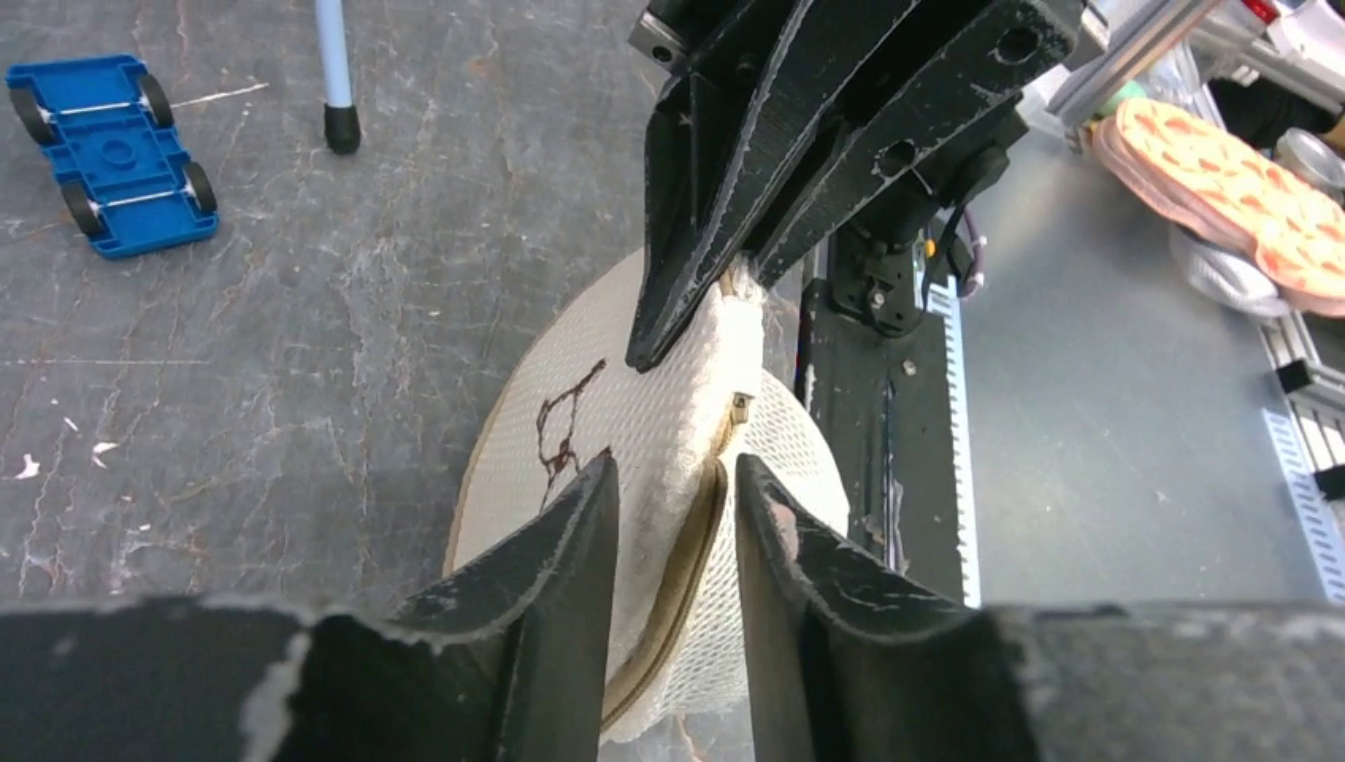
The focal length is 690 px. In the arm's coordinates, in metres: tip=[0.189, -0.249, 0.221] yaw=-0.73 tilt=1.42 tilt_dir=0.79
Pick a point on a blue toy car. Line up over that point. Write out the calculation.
Blue toy car: pixel (91, 102)
Going straight down, the gripper lands at: (667, 478)
Gap right in the image ≈ -0.251 m
Gap up in the image ≈ 0.229 m
Image right, in the arm's axes = (cos(yaw), sin(yaw)) = (cos(-0.73), sin(-0.73)) = (0.745, -0.667)
Image up, in the arm's axes = (-sin(yaw), cos(yaw)) = (0.667, 0.745)
Move = gap right · image right + gap up · image up = -0.251 · (0.745, -0.667) + 0.229 · (0.667, 0.745) = (-0.034, 0.338) m
Goal = tip + move = (0.189, -0.249) + (-0.034, 0.338) = (0.155, 0.089) m
Length of the move = √((-0.034)² + 0.338²) = 0.340 m
Already lined up (within 0.02 m)? 0.340 ≥ 0.02, so no
